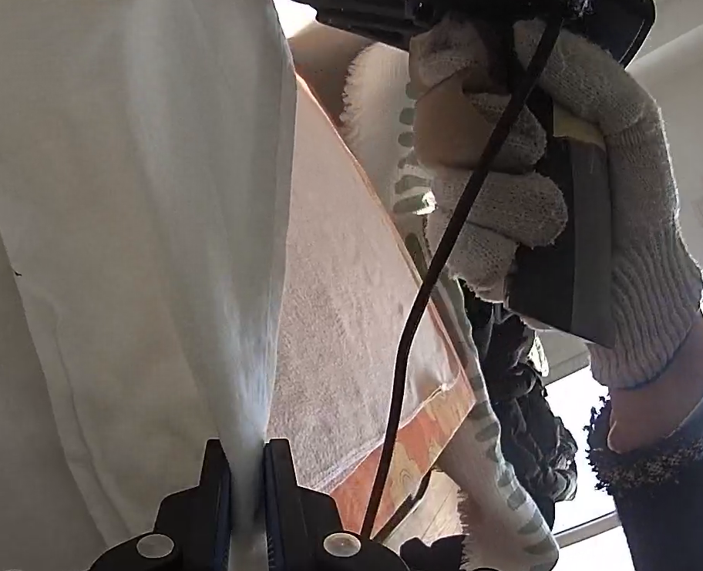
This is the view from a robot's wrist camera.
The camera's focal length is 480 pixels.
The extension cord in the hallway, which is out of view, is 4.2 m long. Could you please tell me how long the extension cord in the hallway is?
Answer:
The extension cord in the hallway is 4.2 m long.
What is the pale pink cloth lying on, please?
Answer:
On an orange, wood-look surface.
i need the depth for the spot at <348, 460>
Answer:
~10.5 inches
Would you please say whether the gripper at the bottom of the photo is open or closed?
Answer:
The gripper is mostly closed, with its jaws pinched together around some fabric.
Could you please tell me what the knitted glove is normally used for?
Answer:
It is normally worn to protect the hand or keep it warm.
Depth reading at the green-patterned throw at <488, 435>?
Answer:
~26.8 inches
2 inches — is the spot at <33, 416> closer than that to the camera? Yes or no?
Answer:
No
